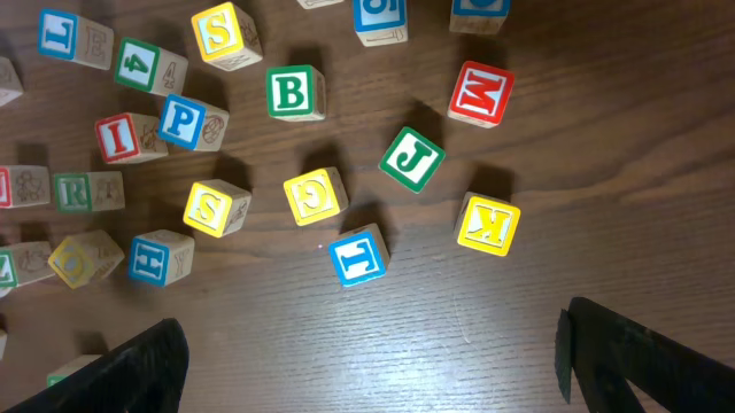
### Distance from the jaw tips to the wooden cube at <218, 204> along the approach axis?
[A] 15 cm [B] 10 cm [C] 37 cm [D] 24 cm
A

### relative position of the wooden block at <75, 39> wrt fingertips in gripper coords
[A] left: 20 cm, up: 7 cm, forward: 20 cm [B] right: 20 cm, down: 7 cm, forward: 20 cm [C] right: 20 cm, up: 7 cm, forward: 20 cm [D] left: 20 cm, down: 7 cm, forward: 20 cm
A

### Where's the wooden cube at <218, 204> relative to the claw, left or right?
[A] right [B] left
B

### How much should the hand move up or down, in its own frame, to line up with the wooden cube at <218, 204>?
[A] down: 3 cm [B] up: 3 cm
A

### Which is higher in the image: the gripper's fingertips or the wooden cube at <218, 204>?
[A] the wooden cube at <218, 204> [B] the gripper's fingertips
A

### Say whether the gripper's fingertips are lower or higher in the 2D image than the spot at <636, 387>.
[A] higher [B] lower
A

